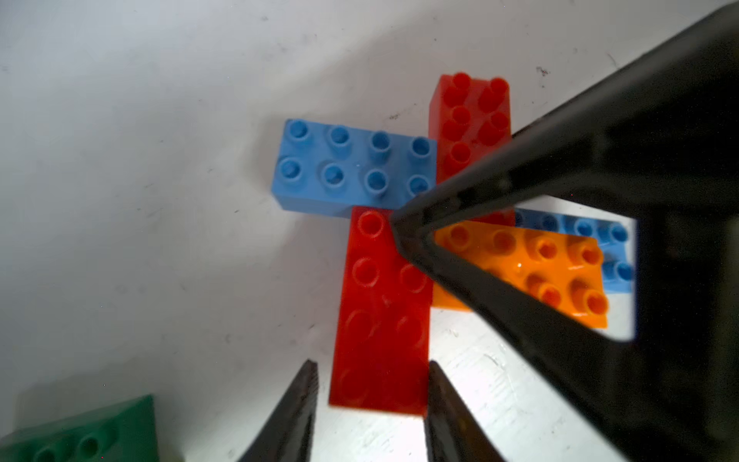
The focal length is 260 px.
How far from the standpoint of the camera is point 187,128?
5.89 inches

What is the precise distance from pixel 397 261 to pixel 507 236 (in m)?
0.044

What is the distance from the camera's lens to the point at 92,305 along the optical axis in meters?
0.133

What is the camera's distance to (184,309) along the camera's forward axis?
0.445ft

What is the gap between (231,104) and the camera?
153 millimetres

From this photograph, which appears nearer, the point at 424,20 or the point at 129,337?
the point at 129,337

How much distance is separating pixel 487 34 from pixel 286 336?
0.705 feet

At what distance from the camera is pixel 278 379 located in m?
0.134

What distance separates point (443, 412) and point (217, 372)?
11.7 centimetres

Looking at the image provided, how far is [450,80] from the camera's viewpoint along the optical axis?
4.57 inches

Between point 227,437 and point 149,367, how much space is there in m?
0.051

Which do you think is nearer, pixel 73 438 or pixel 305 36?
pixel 73 438

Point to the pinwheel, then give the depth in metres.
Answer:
(352, 168), 0.107 metres

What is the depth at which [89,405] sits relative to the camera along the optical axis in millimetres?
126

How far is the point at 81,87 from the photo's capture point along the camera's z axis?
5.89 inches

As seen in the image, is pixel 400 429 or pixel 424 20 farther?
pixel 424 20

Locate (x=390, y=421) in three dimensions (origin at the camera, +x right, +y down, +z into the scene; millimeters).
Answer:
(12, 95, 134)

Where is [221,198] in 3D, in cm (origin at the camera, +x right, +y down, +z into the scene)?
(-8.2, -1.4, 14.5)
